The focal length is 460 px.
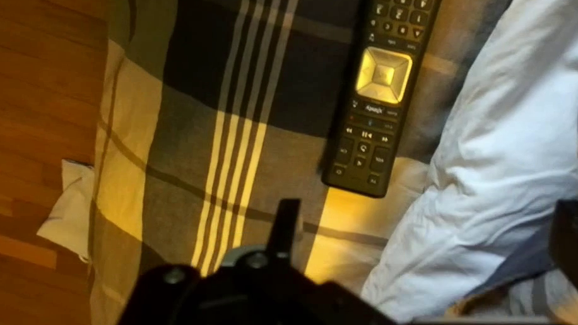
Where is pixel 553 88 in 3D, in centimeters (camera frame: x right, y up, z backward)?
(16.3, 4.6, -27.2)

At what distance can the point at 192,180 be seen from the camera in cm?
39.1

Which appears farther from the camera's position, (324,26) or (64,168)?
(64,168)

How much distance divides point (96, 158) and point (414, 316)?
0.346m

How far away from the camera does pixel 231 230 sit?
0.396 m

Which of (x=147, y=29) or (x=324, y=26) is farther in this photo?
(x=147, y=29)

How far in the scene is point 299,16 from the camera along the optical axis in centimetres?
31.4

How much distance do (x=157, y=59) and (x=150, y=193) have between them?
0.117 m

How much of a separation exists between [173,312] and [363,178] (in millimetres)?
258

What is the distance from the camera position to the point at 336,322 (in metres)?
0.086

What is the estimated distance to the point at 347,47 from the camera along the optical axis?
0.317 meters

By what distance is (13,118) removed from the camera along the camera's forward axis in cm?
119.0

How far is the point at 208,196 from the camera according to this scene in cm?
39.0

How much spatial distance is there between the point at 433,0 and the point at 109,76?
313 millimetres

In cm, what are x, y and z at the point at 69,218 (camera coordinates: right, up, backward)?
(-55.0, -14.1, -122.9)

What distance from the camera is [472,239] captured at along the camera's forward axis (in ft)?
0.962

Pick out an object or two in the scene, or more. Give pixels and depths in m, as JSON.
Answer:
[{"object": "remote", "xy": [383, 77], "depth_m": 0.312}]
